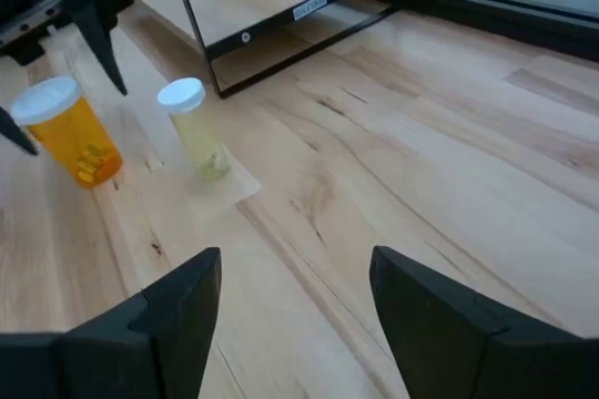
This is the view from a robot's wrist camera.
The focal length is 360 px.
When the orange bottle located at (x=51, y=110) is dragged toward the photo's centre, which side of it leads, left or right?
right
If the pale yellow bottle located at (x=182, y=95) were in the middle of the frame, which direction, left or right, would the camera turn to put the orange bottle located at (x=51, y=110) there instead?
left
